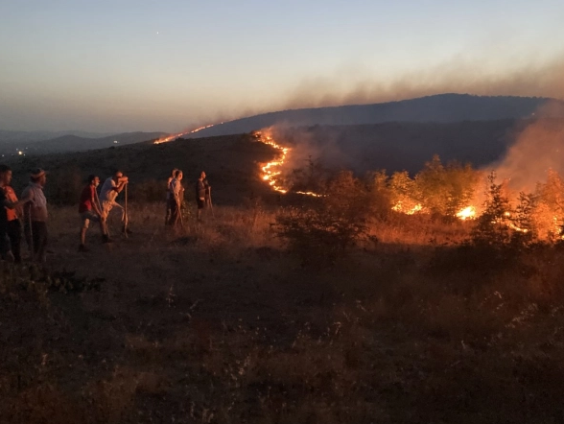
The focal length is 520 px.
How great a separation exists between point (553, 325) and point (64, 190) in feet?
72.6

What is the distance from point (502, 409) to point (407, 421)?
990 mm

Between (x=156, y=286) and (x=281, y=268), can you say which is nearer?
(x=156, y=286)

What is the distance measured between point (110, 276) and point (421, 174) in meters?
16.1

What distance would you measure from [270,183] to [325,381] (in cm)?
2720

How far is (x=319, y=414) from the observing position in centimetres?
468

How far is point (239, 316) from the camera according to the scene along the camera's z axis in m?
7.72

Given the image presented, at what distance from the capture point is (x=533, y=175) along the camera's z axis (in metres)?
33.0

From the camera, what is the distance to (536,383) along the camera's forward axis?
556 centimetres

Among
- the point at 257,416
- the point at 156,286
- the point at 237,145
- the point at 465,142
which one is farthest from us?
the point at 465,142

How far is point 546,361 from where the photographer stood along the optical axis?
5.91m

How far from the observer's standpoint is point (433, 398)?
5268mm

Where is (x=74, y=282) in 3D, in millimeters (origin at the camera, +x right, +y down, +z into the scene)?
(-3313, 1123, 8291)

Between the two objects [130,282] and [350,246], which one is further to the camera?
[350,246]

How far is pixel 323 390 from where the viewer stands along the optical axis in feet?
17.4

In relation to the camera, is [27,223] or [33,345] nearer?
[33,345]

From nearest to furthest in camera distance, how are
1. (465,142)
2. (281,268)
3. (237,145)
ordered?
(281,268) → (237,145) → (465,142)

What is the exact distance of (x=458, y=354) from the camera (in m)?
6.27

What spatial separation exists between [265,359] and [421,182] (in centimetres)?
1693

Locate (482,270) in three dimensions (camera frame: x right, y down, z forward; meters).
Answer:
(3.78, 1.11, 9.94)

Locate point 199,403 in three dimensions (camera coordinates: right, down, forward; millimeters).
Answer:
(-780, 1815, 5001)

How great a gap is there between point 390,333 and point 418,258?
4771 millimetres

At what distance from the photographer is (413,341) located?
685 cm
